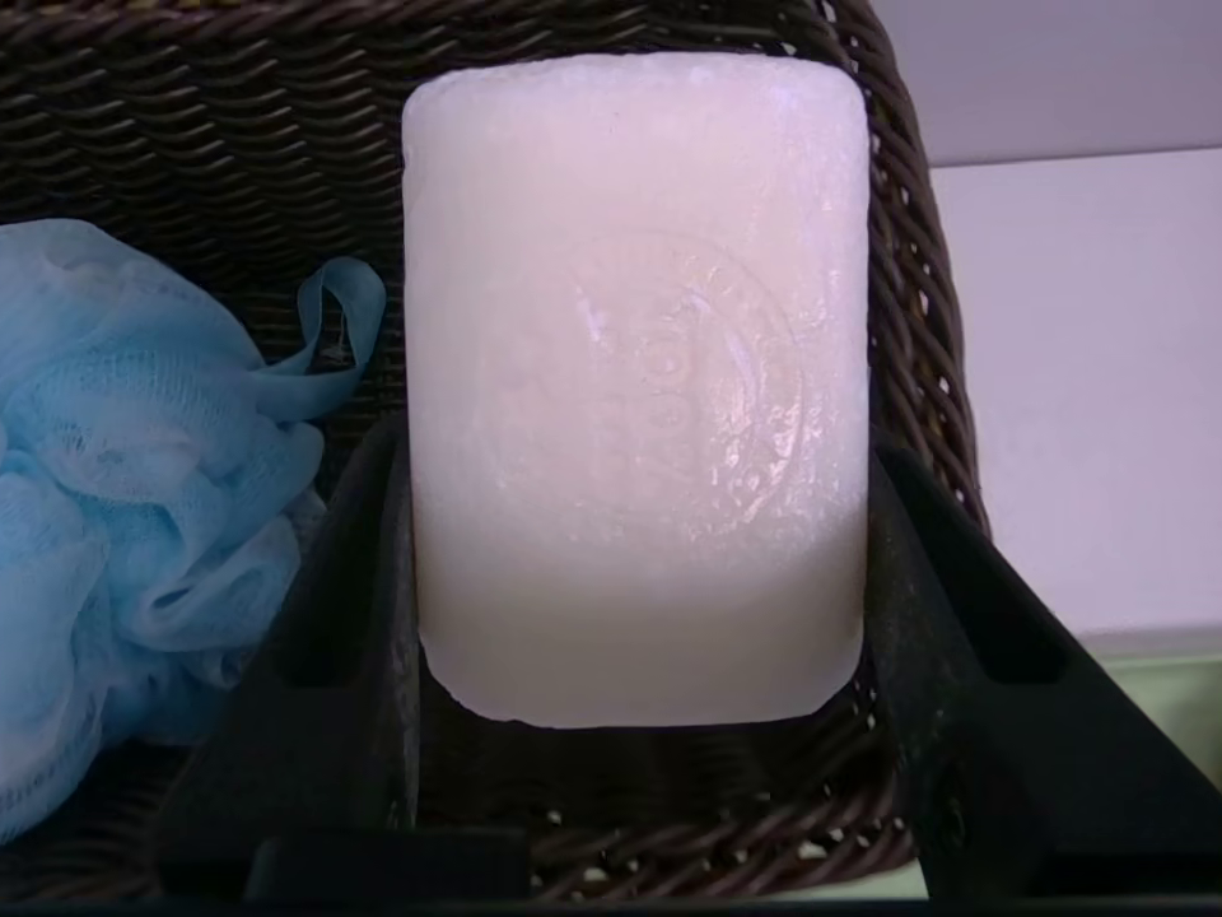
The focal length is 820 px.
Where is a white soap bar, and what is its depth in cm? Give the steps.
Pixel: (637, 186)
Opposite edges: (635, 56), (640, 725)
Span in the image = sqrt((640 - 635)^2 + (725 - 56)^2) = 669 px
Physical span: about 8.6 cm
Depth = focal length * physical span / span in the image = 820 * 8.6 / 669 = 10.5 cm
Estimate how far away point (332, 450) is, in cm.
24.9
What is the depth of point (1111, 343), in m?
0.274
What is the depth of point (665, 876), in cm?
14.8
